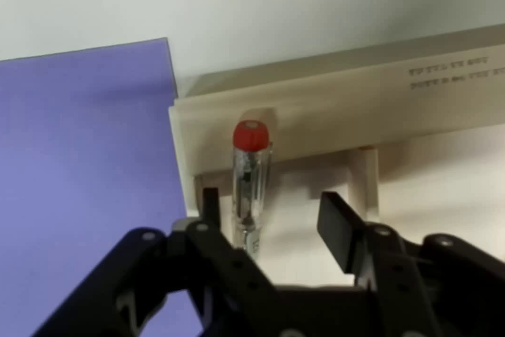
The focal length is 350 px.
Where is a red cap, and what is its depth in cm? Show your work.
Position in the image: (251, 135)
Edge pixels: (233, 136), (268, 136)
Apparent size = 268 - 233 = 35 px
Real size ≈ 1.5 cm
Depth = focal length × real size / apparent size = 350 × 1.5 / 35 = 15.0 cm
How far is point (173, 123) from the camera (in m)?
0.157
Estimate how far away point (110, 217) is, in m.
0.199
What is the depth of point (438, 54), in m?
0.154
